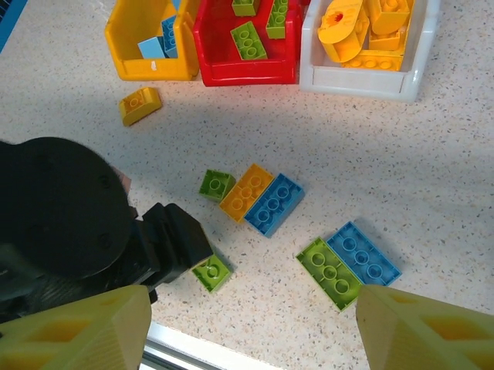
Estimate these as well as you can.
In the plane at right angles to the fingers, the tool must move to align with the translucent white plastic bin at x=321, y=75 by 77 millimetres to the right and 38 millimetres up.
Along the gripper's pointing direction, the blue brick at x=283, y=194 lies ahead of the fingertips by 220 millimetres.
For the fingertips to be even with the translucent white plastic bin at x=321, y=75, the arm must advance 278 millimetres.
The gripper's remaining advance to be level with the small green brick at x=213, y=273 is 185 millimetres.
